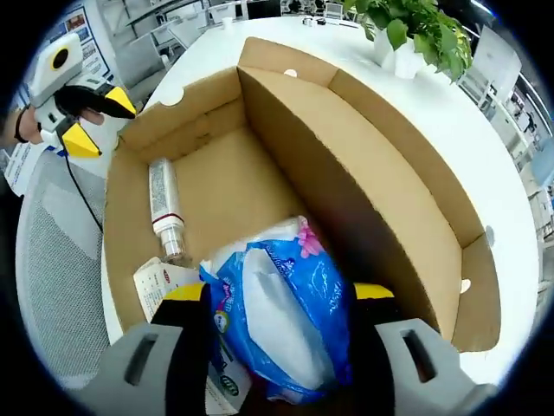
the surface at [395, 158] distance to camera (mm):
151
viewer distance to the surface at [404, 155] (mm):
171
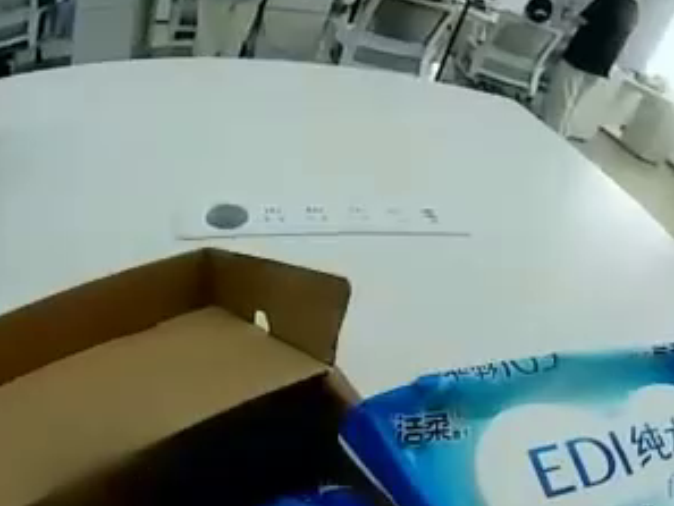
the surface at [350, 162] distance to camera (mm):
580
viewer distance to the surface at [318, 76] (mm):
870
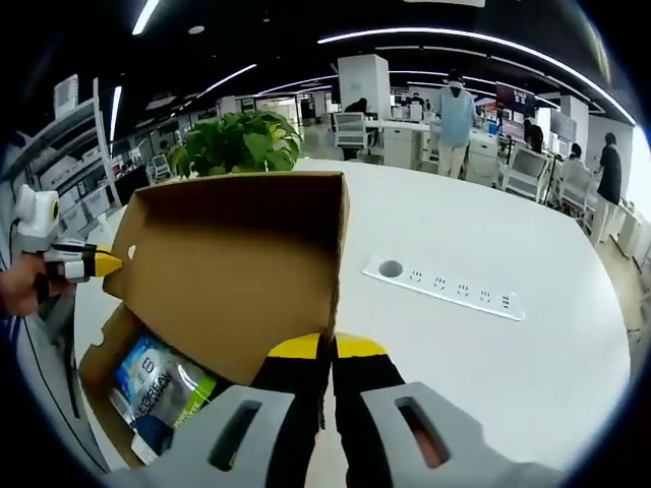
the surface at [326, 130] distance to camera (mm):
4721
viewer distance to the surface at [265, 333] (mm):
147
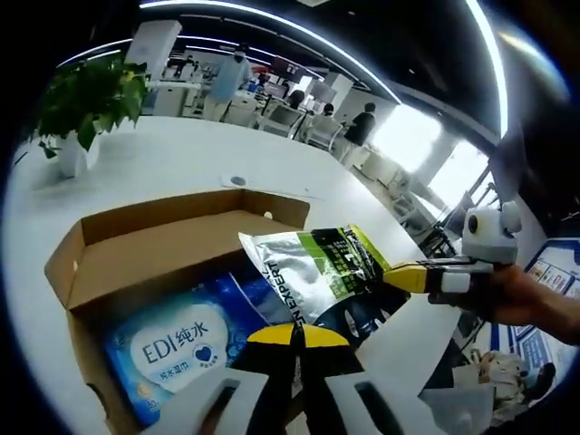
the surface at [232, 254] distance to camera (mm):
186
viewer distance to the surface at [359, 252] (mm):
189
